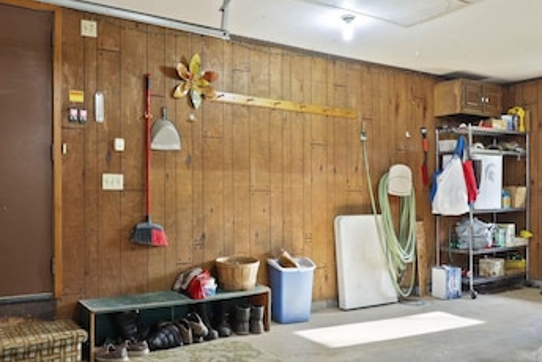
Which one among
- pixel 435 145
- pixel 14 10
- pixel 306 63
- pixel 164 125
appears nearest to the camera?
pixel 14 10

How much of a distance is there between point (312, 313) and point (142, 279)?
77.6 inches

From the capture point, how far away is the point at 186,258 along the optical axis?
441cm

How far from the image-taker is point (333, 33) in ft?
15.5

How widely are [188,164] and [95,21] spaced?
146cm

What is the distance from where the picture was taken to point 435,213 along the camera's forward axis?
6.36 metres

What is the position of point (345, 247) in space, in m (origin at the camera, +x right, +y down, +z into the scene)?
(0.82, 0.76, 5.52)

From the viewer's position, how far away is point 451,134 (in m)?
6.53

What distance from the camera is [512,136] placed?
7.16 metres

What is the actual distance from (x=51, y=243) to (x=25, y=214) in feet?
0.97

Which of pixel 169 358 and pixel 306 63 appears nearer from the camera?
pixel 169 358

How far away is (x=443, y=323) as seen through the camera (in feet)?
16.1

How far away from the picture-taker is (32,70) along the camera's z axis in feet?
11.8

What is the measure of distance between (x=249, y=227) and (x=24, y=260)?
214 centimetres

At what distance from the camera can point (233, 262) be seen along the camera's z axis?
4.68m

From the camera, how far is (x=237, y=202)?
4774 mm

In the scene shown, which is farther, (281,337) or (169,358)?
(281,337)

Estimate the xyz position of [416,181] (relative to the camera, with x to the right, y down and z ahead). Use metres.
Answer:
(1.82, 0.02, 6.36)

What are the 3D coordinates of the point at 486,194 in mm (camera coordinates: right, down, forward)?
(2700, 180, 6451)

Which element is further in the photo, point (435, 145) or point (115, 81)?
point (435, 145)

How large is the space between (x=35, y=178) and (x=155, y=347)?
64.5 inches

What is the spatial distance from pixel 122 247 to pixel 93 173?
678 mm

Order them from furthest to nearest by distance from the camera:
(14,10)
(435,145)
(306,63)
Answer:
(435,145), (306,63), (14,10)
